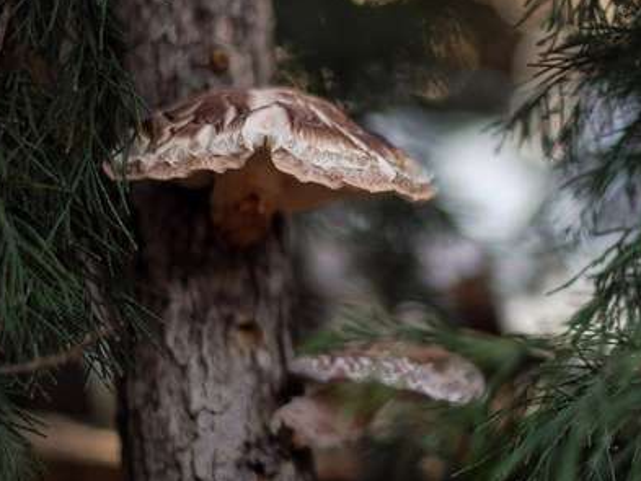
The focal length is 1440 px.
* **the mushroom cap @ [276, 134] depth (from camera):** 55.9cm.
